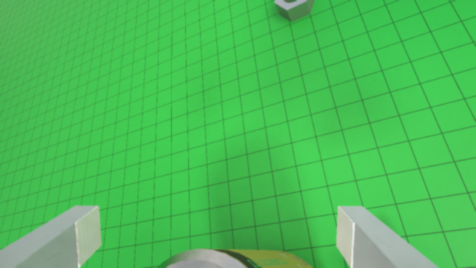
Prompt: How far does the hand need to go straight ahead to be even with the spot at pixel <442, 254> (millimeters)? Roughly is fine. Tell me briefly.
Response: 49 mm in the pointing direction.

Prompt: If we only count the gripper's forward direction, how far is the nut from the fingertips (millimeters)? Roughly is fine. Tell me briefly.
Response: Something like 165 mm.

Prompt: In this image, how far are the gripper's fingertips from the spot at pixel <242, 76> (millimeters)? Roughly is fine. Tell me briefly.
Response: About 190 mm straight-line.

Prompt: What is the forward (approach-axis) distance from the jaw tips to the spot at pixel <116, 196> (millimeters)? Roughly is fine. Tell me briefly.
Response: 173 mm more.

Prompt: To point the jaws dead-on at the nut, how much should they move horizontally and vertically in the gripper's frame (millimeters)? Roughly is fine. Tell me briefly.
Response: Slide 58 mm to the right and 135 mm up.

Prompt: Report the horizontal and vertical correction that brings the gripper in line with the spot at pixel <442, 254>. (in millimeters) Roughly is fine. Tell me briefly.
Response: Roughly 129 mm to the right and 40 mm down.

